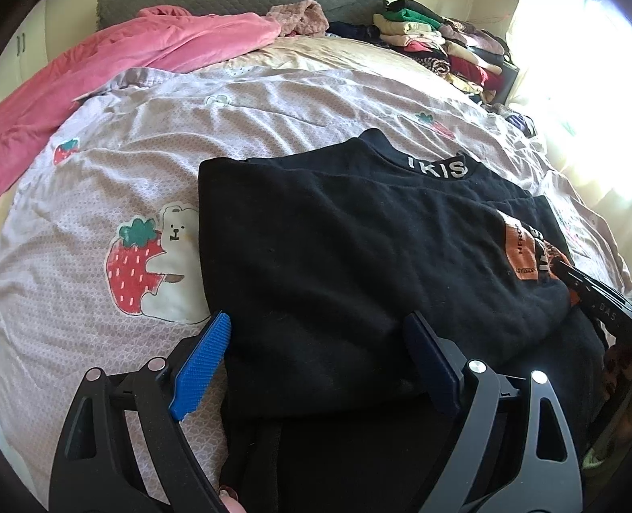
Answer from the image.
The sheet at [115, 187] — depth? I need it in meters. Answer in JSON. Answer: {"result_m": 0.156}
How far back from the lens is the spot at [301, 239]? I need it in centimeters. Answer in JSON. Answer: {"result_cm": 12.9}
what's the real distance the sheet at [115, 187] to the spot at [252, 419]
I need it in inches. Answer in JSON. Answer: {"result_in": 8.1}
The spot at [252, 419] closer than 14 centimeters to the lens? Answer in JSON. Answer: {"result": true}
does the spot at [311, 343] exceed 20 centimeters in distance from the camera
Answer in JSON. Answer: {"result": false}
